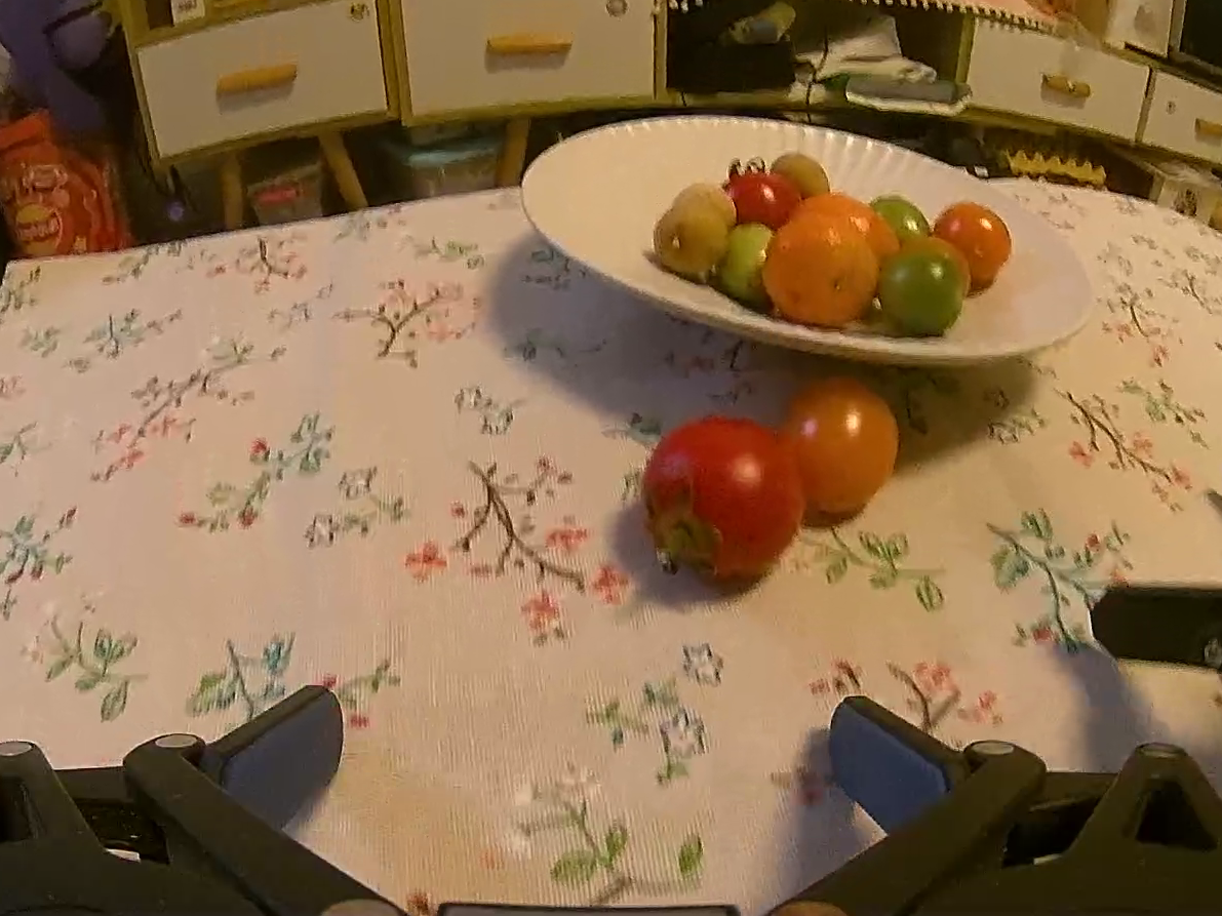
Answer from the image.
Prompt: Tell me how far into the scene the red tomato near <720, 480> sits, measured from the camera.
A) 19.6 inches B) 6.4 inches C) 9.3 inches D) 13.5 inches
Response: B) 6.4 inches

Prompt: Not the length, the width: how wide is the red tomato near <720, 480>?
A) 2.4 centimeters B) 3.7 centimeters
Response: B) 3.7 centimeters

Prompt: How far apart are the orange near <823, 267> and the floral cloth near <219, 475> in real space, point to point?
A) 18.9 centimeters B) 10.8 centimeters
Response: A) 18.9 centimeters

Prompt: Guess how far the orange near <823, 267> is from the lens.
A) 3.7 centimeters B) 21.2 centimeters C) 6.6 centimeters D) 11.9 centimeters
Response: B) 21.2 centimeters

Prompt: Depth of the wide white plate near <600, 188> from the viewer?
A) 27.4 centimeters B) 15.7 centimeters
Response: A) 27.4 centimeters

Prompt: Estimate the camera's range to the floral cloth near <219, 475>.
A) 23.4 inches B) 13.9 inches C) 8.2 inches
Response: C) 8.2 inches

